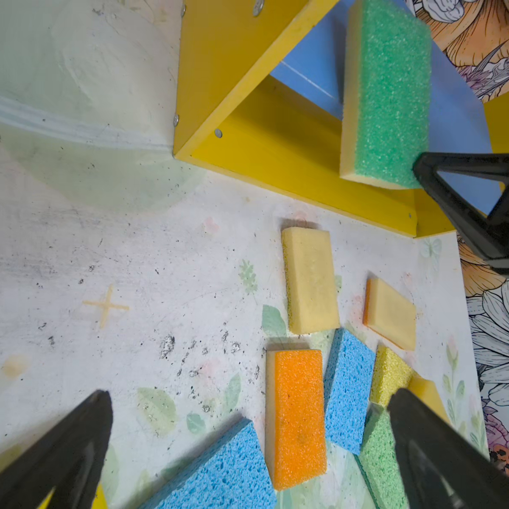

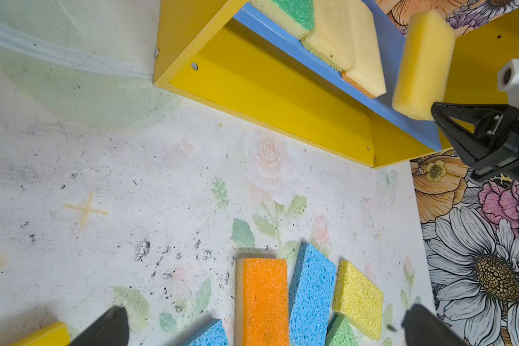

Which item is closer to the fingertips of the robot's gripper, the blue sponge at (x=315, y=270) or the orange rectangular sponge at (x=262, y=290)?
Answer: orange rectangular sponge
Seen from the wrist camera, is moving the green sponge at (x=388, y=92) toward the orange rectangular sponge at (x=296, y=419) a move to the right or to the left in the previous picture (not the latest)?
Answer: left
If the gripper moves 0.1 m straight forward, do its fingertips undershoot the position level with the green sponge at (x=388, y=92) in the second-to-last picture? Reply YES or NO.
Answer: YES
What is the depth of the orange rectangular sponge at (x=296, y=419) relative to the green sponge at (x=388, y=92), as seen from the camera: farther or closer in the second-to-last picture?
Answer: farther
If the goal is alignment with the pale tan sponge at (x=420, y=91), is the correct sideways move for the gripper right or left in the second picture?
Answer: right
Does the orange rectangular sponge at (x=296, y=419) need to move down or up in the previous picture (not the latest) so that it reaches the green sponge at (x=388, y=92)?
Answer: up
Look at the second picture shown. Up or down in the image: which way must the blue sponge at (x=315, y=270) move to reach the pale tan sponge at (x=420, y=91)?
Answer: up
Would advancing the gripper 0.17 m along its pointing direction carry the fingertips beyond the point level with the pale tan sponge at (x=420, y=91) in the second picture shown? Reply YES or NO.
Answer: NO
